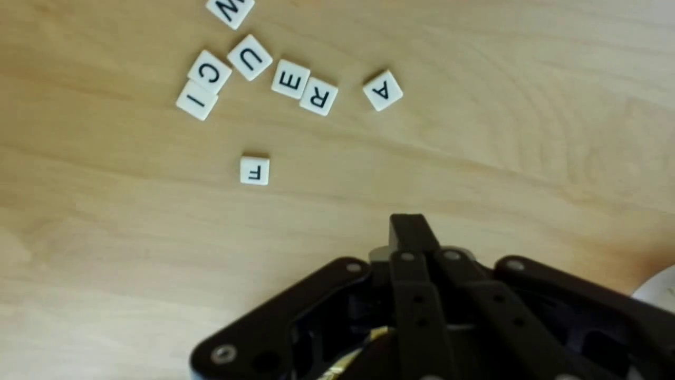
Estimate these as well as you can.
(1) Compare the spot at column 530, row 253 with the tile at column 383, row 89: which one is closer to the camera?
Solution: tile at column 383, row 89
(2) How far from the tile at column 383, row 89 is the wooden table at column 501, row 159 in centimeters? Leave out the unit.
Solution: 10.0
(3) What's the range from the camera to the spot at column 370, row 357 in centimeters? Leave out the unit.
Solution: 8.8
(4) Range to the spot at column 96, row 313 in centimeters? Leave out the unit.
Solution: 32.9
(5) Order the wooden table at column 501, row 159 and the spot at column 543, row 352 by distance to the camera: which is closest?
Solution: spot at column 543, row 352
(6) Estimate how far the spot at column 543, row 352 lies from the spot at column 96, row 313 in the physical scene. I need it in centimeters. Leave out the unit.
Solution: 36.0
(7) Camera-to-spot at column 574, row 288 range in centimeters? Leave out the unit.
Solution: 10.8
